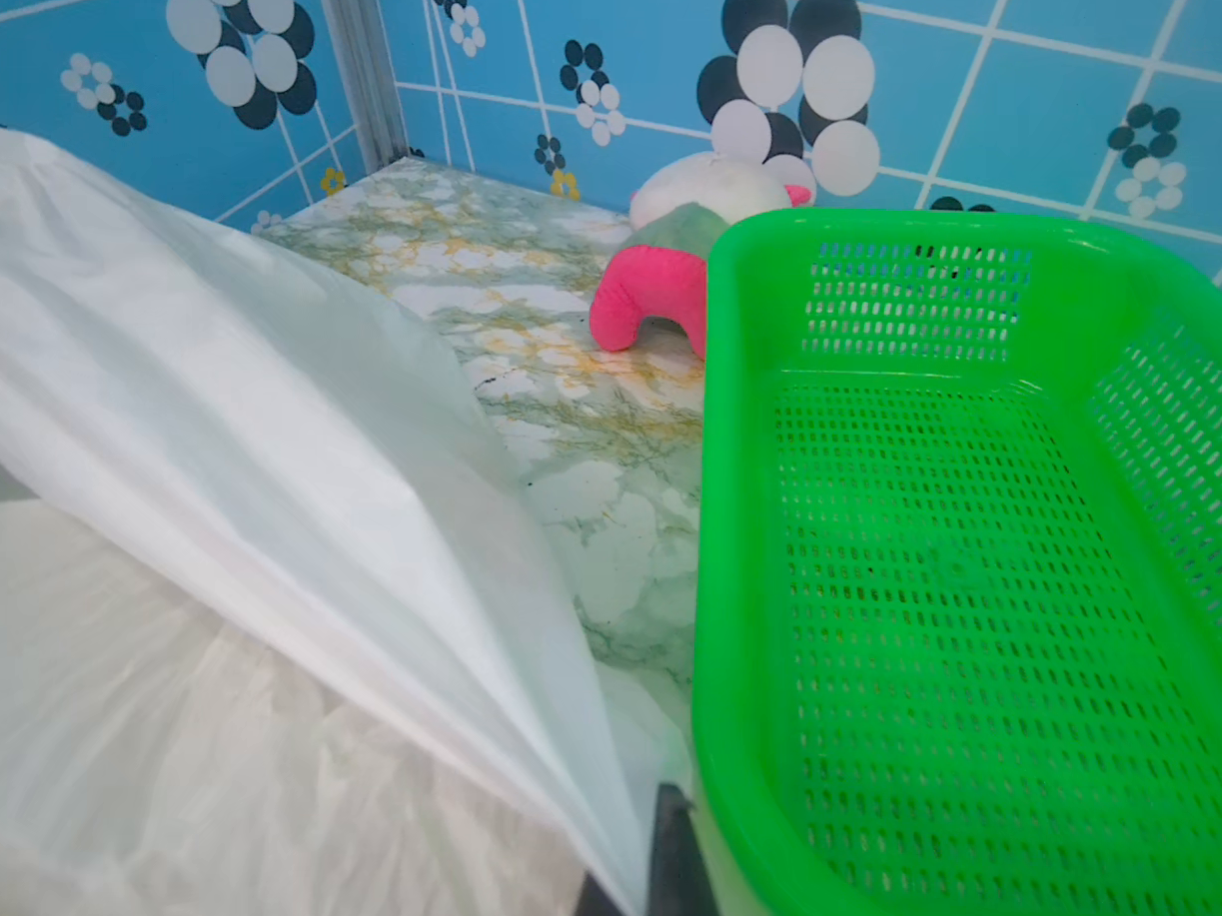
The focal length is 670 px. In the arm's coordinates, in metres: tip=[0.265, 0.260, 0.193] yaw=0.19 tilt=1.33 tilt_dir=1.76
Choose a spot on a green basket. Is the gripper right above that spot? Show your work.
Green basket: pixel (1118, 676)
Where the gripper would land: below the image
Error right in the image ≈ 0.217 m
Error up in the image ≈ 0.121 m
Image right, in the arm's axes = (cos(yaw), sin(yaw)) = (cos(0.19), sin(0.19)) = (0.982, 0.189)
Image up, in the arm's axes = (-sin(yaw), cos(yaw)) = (-0.189, 0.982)
Move = error right * image right + error up * image up = 0.217 * (0.982, 0.189) + 0.121 * (-0.189, 0.982) = (0.190, 0.160) m
Target = tip + move = (0.265, 0.260) + (0.190, 0.160) = (0.455, 0.420) m
Length of the move = sqrt(0.190^2 + 0.160^2) = 0.248 m
Lined up (within 0.02 m)? 0.248 >= 0.02, so no
